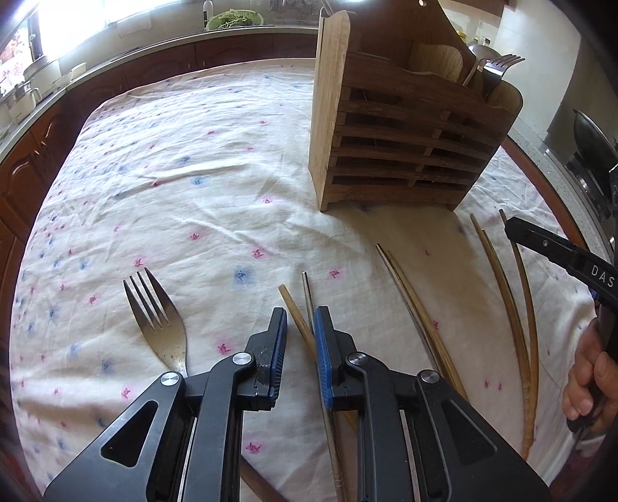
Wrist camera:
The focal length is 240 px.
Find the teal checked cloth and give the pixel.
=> This photo doesn't show any teal checked cloth.
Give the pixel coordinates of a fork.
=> column 160, row 324
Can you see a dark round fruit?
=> no
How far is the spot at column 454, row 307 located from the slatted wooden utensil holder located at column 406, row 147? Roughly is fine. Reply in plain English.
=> roughly 11 centimeters
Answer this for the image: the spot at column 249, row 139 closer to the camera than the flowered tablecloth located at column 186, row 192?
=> no
